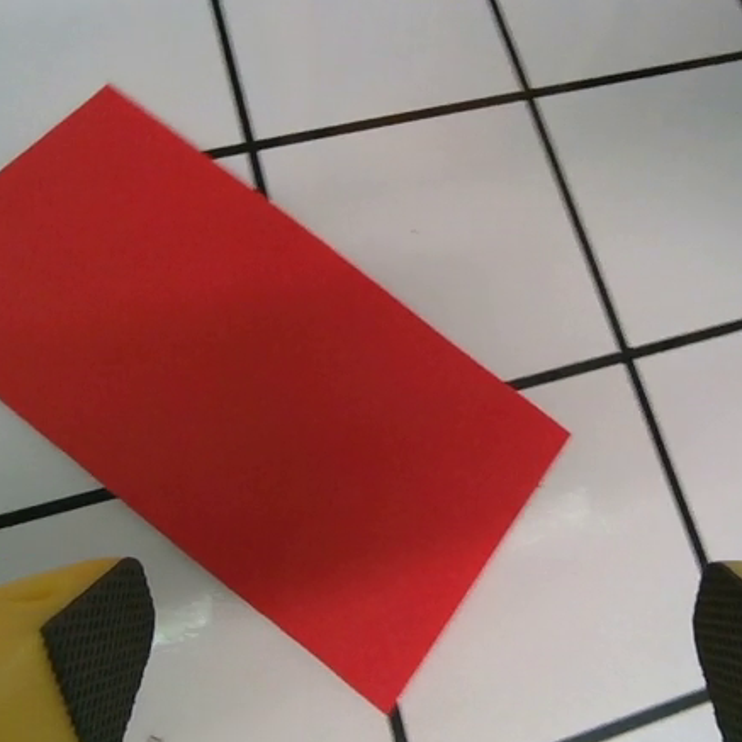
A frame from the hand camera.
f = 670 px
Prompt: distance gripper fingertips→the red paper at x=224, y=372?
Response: Approx. 125 mm

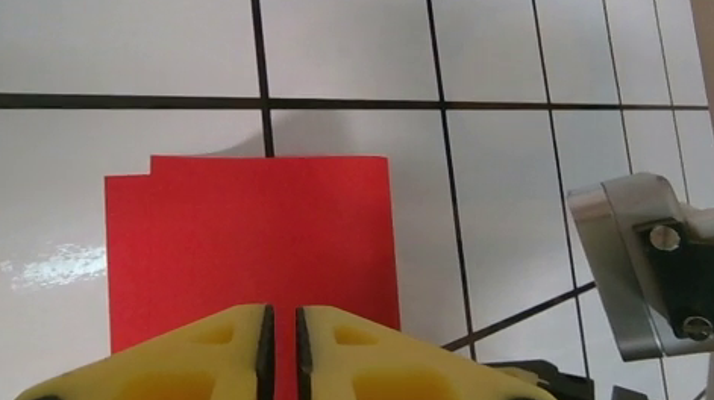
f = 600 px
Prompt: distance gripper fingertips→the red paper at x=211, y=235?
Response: Approx. 89 mm

